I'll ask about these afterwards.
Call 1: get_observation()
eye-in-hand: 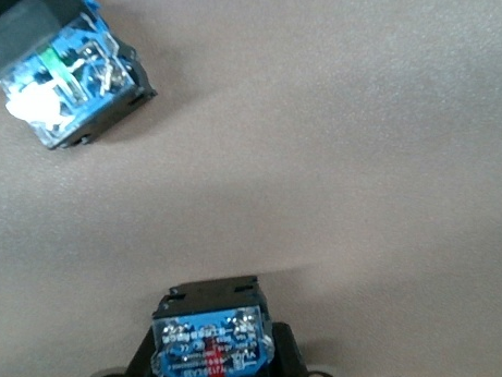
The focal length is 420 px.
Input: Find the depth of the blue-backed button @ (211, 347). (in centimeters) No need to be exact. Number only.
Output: 12
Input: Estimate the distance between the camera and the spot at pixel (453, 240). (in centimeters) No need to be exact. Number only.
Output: 15
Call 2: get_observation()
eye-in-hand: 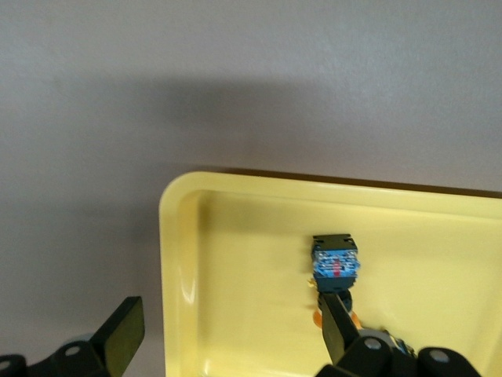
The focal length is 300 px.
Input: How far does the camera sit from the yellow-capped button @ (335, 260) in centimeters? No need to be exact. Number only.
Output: 24
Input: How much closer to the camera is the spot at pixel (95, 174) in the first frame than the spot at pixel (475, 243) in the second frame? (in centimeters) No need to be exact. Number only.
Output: 10
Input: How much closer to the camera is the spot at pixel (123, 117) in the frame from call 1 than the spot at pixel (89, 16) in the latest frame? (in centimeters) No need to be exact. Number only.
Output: 8
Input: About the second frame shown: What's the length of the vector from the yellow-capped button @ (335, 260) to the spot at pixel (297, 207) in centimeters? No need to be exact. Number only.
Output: 5
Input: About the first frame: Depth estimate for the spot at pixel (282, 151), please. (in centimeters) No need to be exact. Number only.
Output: 15
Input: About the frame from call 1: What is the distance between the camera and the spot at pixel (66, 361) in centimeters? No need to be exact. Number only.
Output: 16
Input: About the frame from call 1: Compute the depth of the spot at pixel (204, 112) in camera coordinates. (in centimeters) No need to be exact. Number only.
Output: 15
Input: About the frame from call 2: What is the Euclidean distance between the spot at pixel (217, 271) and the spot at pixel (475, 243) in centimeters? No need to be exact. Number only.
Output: 22
